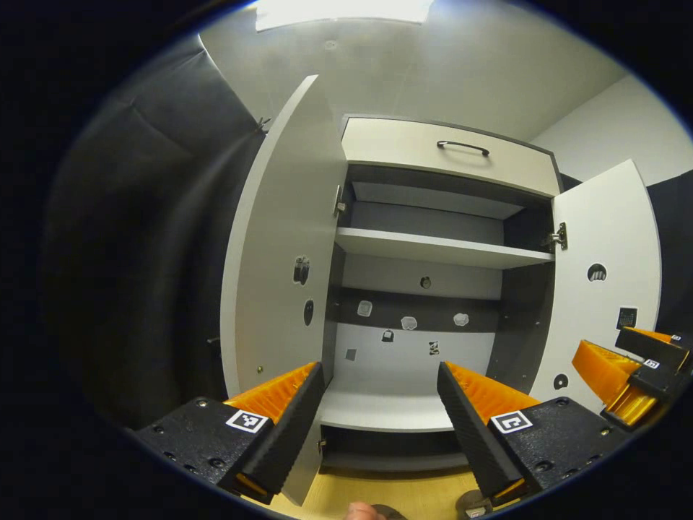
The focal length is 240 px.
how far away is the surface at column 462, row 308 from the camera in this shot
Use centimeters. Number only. 60.3
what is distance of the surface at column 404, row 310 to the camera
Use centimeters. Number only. 63.2
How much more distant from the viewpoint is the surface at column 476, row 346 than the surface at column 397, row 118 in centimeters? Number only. 13.6
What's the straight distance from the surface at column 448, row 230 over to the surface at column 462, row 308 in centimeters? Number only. 27.2
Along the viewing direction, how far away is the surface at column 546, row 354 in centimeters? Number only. 32.0
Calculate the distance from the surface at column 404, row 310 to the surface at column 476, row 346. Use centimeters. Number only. 27.3
